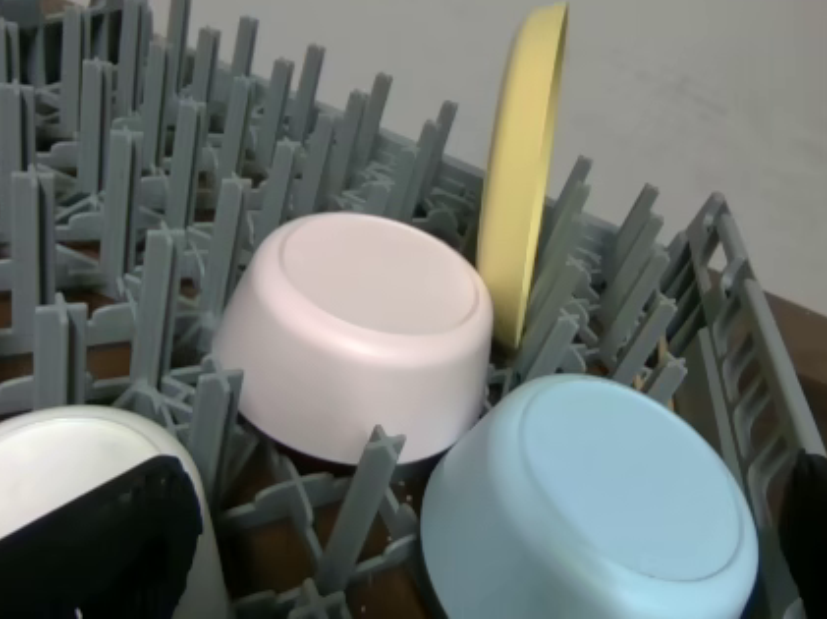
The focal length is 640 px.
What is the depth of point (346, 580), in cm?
23.2
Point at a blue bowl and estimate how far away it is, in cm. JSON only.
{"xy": [604, 504], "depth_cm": 19.7}
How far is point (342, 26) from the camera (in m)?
0.580
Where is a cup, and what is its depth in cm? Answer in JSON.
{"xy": [14, 490], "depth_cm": 13.1}
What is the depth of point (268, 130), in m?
0.453
